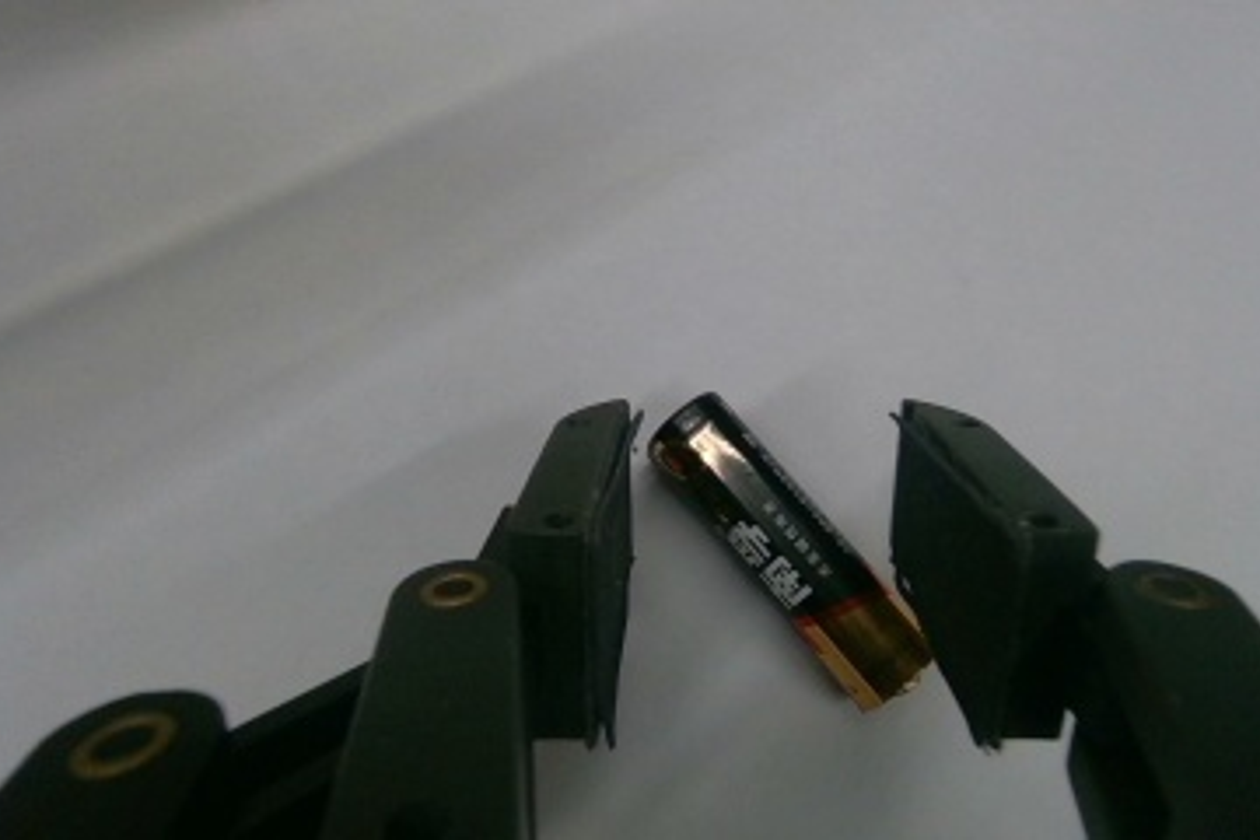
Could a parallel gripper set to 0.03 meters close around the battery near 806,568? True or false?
True.
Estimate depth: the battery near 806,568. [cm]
Roughly 10.8 centimeters from the viewpoint.
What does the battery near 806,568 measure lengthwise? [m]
0.050 meters, roughly.
